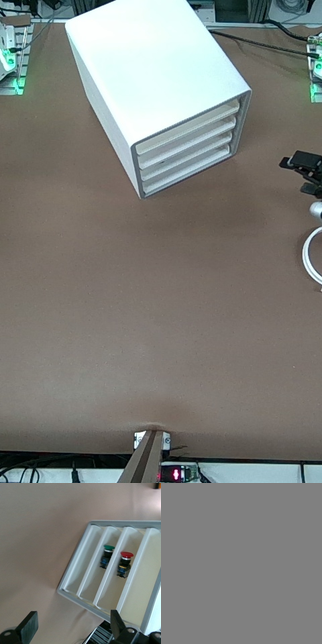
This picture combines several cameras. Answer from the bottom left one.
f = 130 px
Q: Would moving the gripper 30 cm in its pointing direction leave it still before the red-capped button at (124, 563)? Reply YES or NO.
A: NO
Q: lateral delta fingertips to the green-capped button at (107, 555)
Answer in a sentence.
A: The lateral offset of the green-capped button at (107, 555) from the gripper fingertips is 9.3 cm right.
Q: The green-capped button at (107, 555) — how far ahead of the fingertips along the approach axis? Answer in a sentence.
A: Measured along the approach axis, the fingertips are short of the green-capped button at (107, 555) by 28.0 cm.
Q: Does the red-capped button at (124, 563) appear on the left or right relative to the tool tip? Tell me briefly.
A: The red-capped button at (124, 563) lies to the gripper's right.
